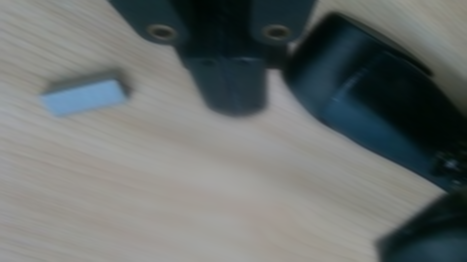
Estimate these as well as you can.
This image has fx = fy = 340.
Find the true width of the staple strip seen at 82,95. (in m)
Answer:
0.014 meters.
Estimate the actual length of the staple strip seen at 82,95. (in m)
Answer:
0.037 meters.
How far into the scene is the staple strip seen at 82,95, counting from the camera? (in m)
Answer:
0.150 meters.
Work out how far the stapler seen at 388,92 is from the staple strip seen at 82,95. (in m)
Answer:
0.138 meters.
